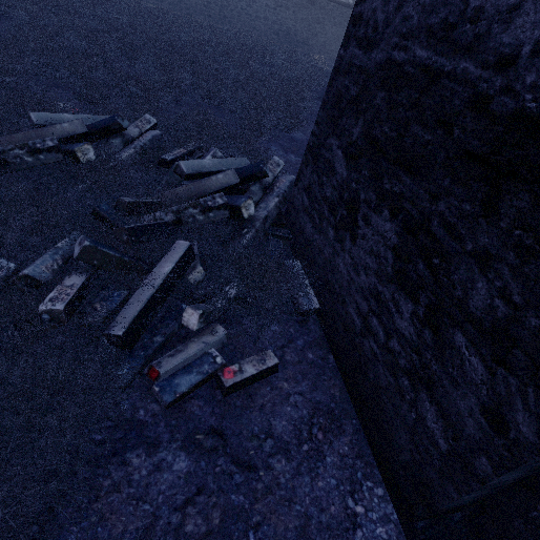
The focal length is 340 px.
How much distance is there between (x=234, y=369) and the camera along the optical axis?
2786mm

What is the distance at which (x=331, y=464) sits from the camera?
2.51m

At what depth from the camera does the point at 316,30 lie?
63.3 ft

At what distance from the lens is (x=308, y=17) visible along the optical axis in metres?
18.8

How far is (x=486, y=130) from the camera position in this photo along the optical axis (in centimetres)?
171

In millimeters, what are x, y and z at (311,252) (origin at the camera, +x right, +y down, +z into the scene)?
(474, -200, 3750)

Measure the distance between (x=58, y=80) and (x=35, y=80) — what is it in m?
0.52

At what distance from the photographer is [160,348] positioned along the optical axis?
2.79 meters

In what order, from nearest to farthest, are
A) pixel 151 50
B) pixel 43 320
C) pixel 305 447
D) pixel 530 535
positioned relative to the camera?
1. pixel 530 535
2. pixel 43 320
3. pixel 305 447
4. pixel 151 50

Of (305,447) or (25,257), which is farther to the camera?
(25,257)

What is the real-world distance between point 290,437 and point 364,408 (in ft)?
2.13

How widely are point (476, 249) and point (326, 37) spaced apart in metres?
22.7

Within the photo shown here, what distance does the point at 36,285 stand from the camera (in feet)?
8.34

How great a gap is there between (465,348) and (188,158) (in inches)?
165

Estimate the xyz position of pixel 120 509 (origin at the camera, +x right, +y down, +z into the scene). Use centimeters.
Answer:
(-86, 138, 205)

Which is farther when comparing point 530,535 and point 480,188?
point 530,535

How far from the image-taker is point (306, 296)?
326 centimetres

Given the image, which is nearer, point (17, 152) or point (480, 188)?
point (480, 188)

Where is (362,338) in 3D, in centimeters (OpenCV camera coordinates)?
(78, 57, 278)

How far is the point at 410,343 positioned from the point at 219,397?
1493 mm

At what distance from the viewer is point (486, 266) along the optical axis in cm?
171

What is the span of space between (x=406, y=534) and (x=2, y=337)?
2957mm

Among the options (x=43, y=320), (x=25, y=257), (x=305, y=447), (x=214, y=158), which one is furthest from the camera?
(x=214, y=158)
